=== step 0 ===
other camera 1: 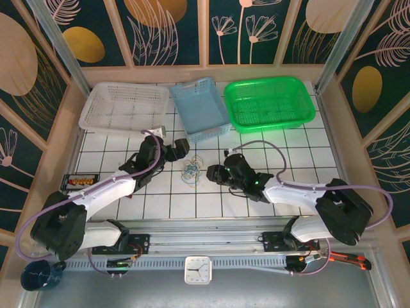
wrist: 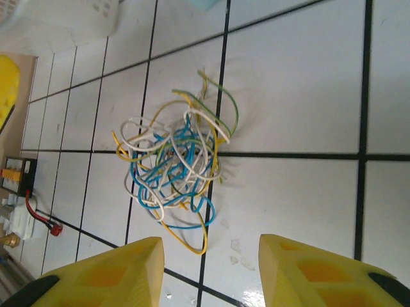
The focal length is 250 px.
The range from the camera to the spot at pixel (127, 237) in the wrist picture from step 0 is 25.2 cm.
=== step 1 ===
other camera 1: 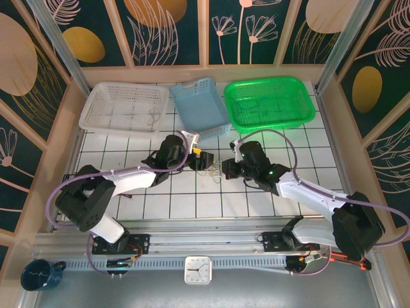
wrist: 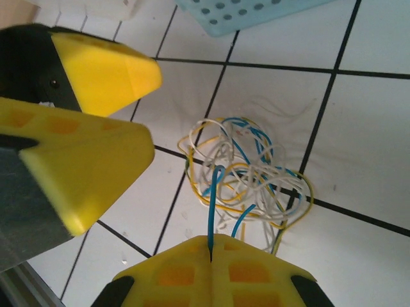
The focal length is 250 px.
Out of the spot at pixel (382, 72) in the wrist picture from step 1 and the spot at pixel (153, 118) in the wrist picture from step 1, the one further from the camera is the spot at pixel (153, 118) in the wrist picture from step 1.
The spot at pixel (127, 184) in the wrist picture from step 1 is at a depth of 8.9 cm.
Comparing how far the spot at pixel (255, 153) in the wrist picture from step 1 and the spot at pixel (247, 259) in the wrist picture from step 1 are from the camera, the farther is the spot at pixel (255, 153) in the wrist picture from step 1.
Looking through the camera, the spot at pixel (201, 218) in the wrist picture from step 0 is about 19.1 cm away.
